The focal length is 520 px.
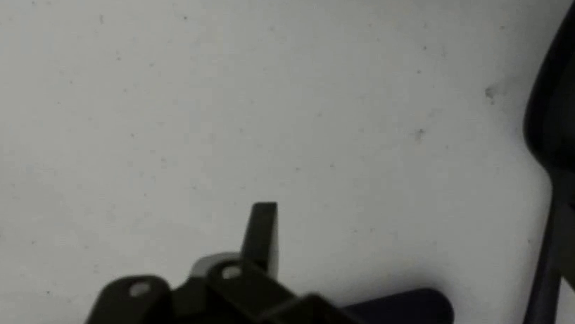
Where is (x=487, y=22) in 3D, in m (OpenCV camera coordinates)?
(0.079, -0.055, 0.200)

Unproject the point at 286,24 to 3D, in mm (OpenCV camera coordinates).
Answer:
(0, -56, 211)

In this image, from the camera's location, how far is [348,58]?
21.2 cm

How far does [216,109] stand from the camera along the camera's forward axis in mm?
226

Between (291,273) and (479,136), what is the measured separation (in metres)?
0.107

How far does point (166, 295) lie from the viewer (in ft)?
0.355

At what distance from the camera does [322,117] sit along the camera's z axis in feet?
0.725

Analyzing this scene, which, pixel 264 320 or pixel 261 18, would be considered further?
pixel 261 18

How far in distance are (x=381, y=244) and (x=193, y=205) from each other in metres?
0.088

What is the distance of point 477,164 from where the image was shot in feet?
0.714

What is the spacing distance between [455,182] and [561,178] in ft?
0.139

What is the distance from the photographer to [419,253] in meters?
0.233

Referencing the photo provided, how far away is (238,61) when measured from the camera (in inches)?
8.61

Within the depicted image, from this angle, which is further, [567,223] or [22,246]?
[22,246]

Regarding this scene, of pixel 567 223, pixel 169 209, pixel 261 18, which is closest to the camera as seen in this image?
pixel 567 223

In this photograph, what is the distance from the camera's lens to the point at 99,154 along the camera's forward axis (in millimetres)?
240

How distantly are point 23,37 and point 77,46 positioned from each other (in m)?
0.023

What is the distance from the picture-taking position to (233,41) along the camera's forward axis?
0.216 m

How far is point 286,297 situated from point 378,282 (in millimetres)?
149

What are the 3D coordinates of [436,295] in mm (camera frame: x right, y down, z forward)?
(67, 60, 228)

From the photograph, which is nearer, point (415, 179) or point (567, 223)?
point (567, 223)

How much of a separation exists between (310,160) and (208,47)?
0.064m

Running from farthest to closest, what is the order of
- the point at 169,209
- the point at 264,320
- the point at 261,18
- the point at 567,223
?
the point at 169,209
the point at 261,18
the point at 567,223
the point at 264,320
